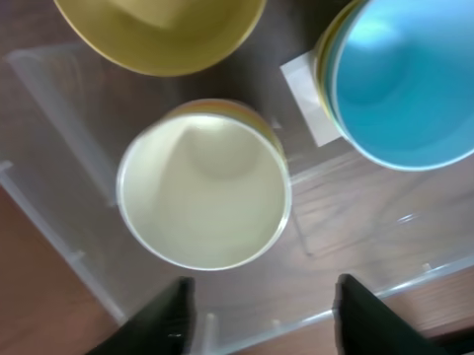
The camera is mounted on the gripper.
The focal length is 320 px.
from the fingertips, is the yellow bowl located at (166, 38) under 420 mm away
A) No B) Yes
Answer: B
